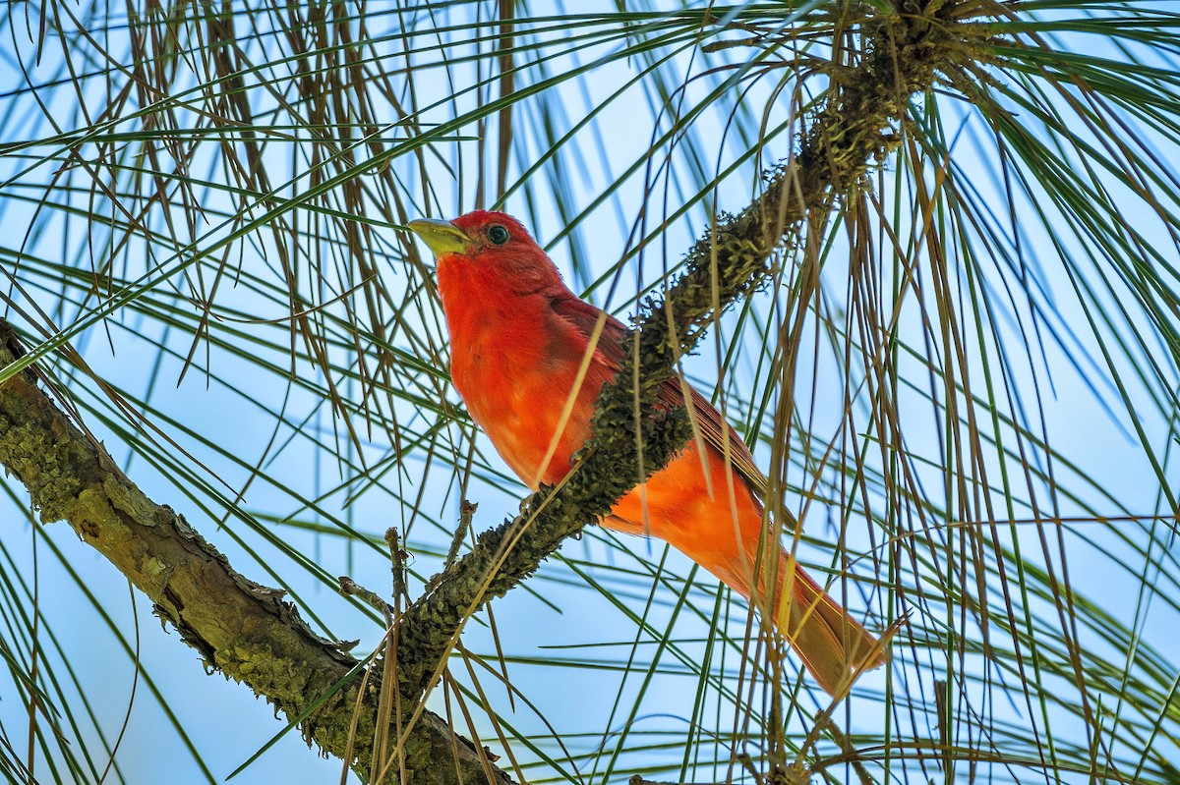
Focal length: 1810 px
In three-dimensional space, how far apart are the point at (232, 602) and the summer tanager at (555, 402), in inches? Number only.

4.0

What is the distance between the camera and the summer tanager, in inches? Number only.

18.5

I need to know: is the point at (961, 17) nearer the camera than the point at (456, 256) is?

Yes

